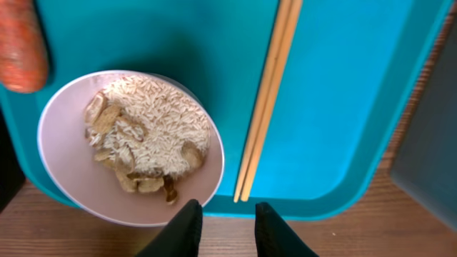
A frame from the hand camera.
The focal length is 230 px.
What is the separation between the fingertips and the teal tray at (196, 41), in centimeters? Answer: 12.2
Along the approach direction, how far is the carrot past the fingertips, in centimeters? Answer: 7.7
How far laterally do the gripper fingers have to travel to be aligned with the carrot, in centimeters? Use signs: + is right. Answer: -12.9
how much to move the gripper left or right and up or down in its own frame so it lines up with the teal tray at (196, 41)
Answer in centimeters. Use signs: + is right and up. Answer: (-2.3, 5.5)
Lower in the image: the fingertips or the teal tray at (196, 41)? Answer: the fingertips
